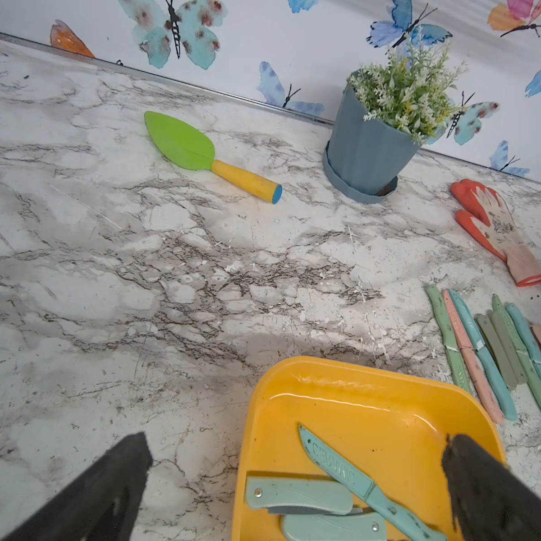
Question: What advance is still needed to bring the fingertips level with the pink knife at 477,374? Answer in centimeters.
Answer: Around 22 cm

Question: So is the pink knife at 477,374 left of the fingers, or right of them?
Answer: Right

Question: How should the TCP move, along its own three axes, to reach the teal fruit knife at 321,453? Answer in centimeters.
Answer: Right by 3 cm, down by 18 cm, forward by 12 cm

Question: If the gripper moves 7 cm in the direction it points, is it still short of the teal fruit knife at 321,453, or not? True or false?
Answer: True

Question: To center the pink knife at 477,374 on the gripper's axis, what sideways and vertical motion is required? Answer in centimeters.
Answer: Right by 23 cm, down by 18 cm

